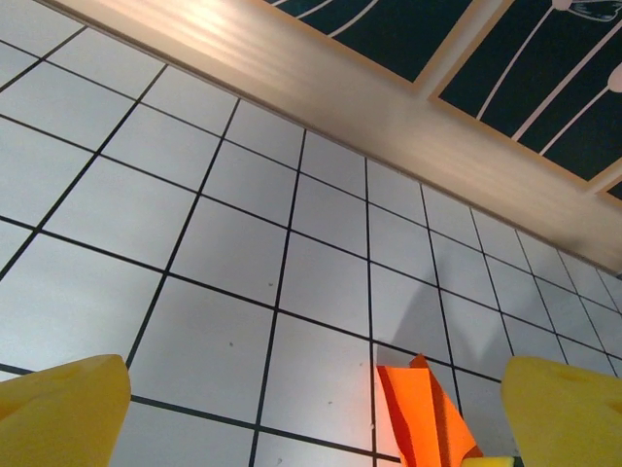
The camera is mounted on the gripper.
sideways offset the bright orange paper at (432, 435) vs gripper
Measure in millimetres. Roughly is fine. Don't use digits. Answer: Right: ninety-six millimetres
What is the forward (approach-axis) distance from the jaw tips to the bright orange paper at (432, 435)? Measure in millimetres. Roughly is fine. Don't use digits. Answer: One hundred thirty-three millimetres
